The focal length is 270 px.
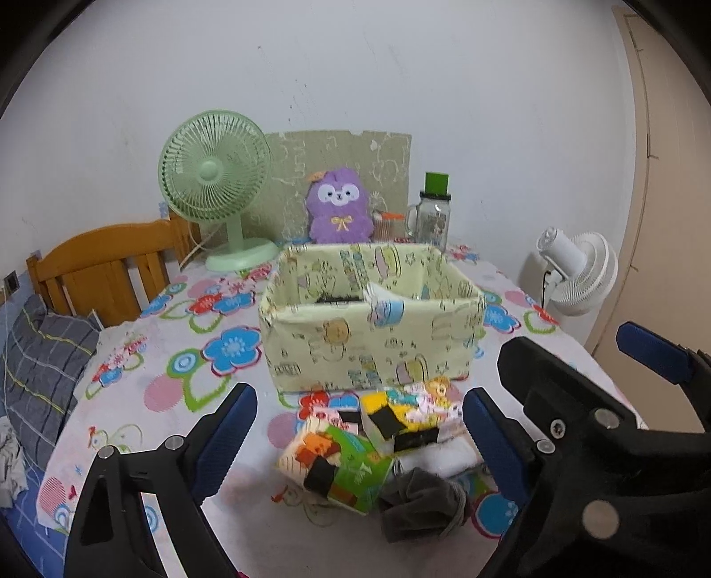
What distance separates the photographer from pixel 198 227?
61.7 centimetres

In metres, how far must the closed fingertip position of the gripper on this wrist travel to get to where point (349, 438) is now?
0.074

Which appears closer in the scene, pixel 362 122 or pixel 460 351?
pixel 460 351

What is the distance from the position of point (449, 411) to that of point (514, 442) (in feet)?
0.372

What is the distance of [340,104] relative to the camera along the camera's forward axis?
1.700 ft

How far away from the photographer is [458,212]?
27.44 inches

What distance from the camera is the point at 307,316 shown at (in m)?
0.202

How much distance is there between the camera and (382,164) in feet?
2.010

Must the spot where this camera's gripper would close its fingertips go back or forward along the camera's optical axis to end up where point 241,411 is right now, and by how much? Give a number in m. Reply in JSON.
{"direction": "back", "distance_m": 0.036}

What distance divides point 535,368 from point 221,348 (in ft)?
1.079

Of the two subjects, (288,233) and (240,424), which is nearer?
(240,424)

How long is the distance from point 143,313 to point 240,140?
0.342m

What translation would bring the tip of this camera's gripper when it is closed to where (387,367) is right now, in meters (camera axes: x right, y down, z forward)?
(0.027, 0.017, 0.112)

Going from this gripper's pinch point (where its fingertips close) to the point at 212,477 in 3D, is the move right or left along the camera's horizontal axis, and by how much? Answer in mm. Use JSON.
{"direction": "left", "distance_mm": 47}

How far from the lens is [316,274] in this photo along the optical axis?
0.344 m

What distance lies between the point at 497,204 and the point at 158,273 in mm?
1011

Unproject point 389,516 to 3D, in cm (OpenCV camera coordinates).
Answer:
(1.9, 12.3, 12.9)

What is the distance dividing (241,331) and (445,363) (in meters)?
0.255

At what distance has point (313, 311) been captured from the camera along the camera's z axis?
202 mm

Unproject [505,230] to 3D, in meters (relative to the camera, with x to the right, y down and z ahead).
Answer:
(0.459, -0.248, 0.738)

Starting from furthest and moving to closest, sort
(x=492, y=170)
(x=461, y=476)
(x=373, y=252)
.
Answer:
(x=492, y=170) → (x=373, y=252) → (x=461, y=476)

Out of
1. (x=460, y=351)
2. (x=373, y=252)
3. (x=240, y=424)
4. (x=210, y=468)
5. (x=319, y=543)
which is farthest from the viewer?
(x=373, y=252)

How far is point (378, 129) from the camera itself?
564 millimetres

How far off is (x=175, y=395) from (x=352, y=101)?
681 mm

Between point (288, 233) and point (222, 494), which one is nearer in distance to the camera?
point (222, 494)

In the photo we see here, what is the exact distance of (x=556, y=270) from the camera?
654mm

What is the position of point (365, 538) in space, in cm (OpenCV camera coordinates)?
(0.5, 15.5, 13.9)
